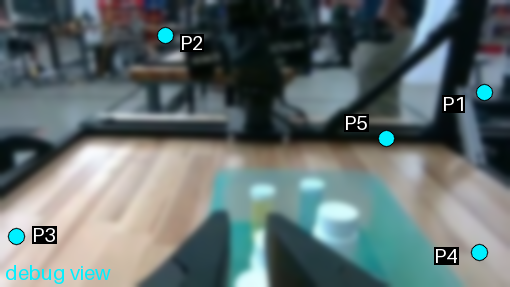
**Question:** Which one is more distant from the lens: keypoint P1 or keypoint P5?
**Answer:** keypoint P1

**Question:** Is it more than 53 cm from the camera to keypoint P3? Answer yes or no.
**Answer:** No

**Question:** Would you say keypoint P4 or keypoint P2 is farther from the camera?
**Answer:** keypoint P2

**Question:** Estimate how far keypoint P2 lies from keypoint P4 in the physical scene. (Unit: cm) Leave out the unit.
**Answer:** 406.4

